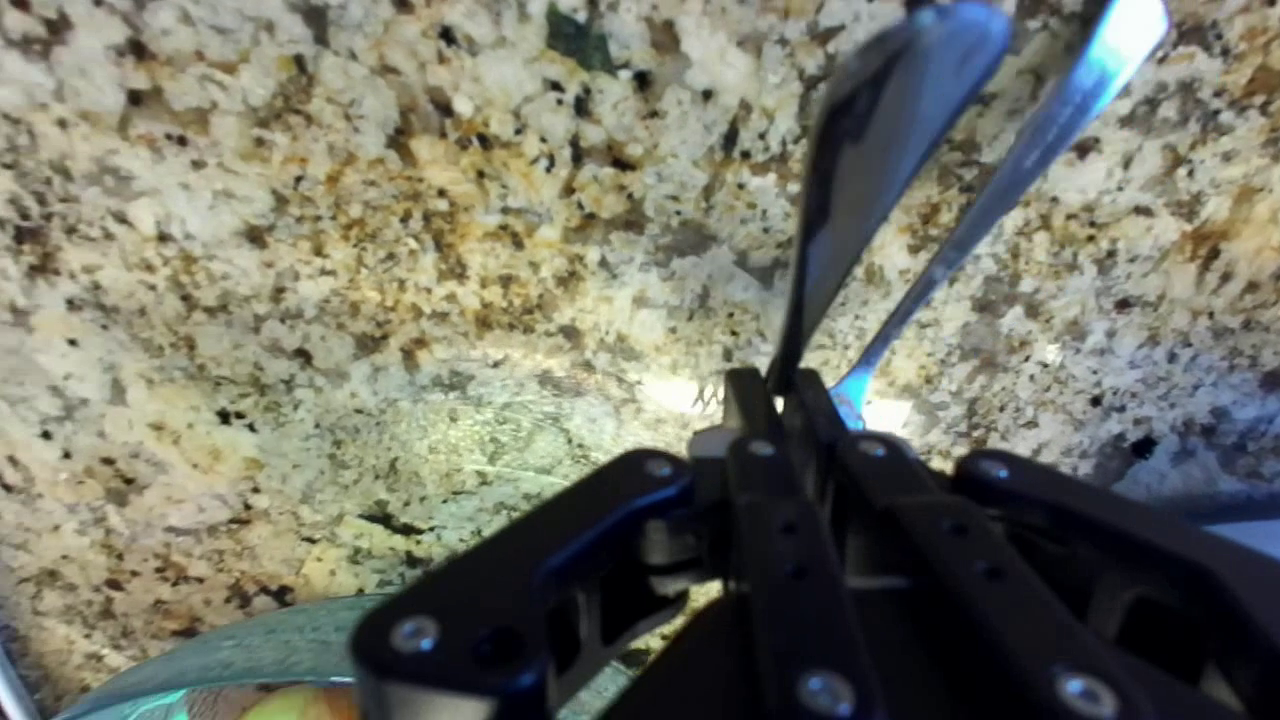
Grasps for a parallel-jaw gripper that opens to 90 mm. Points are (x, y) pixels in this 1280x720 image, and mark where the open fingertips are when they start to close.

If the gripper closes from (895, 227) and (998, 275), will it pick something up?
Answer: Yes

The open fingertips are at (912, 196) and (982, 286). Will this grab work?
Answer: No

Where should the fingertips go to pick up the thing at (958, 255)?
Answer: [[908, 225], [989, 270]]

